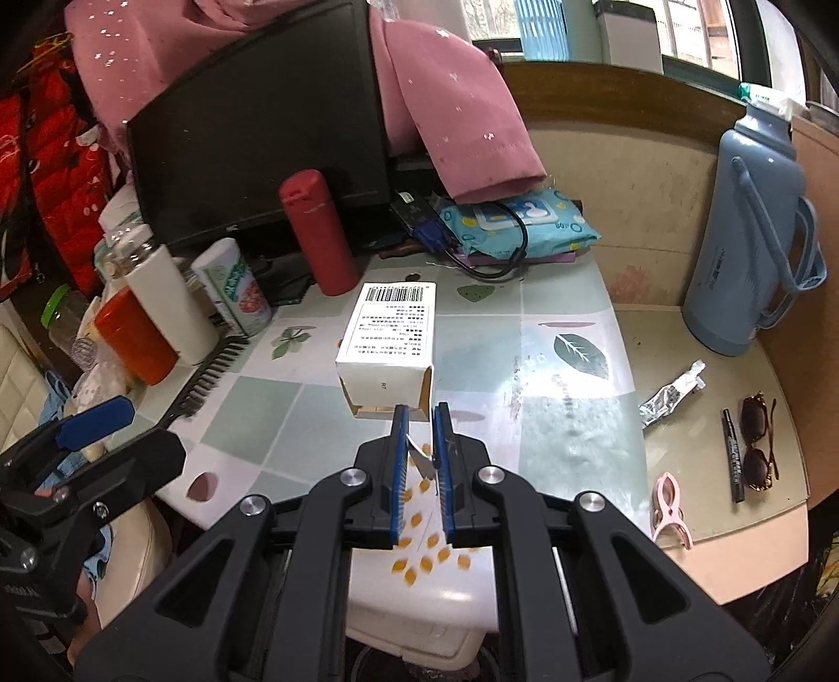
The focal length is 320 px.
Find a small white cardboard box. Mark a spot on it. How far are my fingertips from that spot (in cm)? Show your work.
Where the fingertips would meet: at (423, 426), depth: about 12.9 cm
Small white cardboard box: at (386, 356), depth: about 12.3 cm
Forward = object depth - fingertip depth = 12.3 - 12.9 = -0.6 cm
Right of the fingertips: about -1.4 cm
Down from the fingertips: about -2.9 cm
Total distance = sqrt(forward^2 + right^2 + down^2) = sqrt((-0.6)^2 + (-1.4)^2 + (-2.9)^2) = 3.3 cm
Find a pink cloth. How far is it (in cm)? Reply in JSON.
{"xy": [441, 88], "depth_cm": 26.9}
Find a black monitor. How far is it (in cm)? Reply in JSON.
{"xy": [287, 100], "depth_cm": 30.6}
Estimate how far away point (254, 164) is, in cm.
36.1
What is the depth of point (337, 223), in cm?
36.3
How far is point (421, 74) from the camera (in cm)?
26.6
